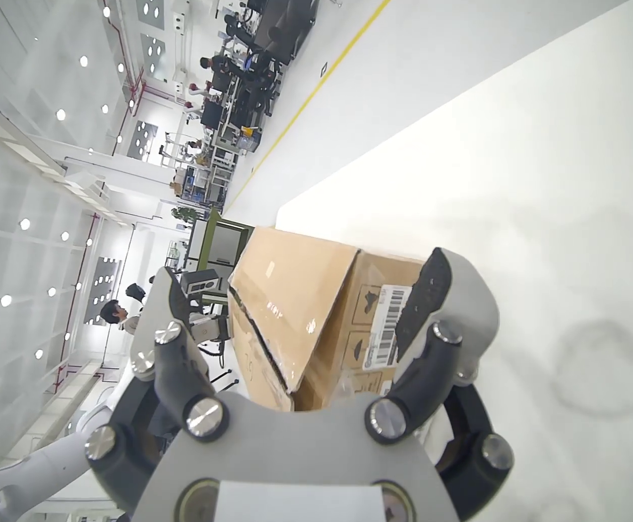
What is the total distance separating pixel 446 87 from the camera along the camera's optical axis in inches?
42.18

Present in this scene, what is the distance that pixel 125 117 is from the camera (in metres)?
5.473

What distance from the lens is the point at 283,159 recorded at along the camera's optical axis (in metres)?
3.032

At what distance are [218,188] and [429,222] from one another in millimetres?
5942

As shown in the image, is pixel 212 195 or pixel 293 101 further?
pixel 212 195

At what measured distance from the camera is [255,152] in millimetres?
4397

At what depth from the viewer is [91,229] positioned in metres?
5.567

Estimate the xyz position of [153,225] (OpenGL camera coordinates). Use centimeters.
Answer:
(-418.1, 89.0, -586.1)

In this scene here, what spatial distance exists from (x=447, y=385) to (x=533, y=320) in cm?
20.8

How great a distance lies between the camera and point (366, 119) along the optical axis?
161.8cm

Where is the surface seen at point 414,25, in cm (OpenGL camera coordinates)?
(58.2, 139.2, -130.4)

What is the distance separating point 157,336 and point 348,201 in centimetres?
46.0

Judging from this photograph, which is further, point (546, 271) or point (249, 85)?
point (249, 85)

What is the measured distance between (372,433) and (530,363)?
0.233 m

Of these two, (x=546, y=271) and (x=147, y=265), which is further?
(x=147, y=265)

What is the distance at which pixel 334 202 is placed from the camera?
1.778ft

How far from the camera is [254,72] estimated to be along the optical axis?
3.643 meters
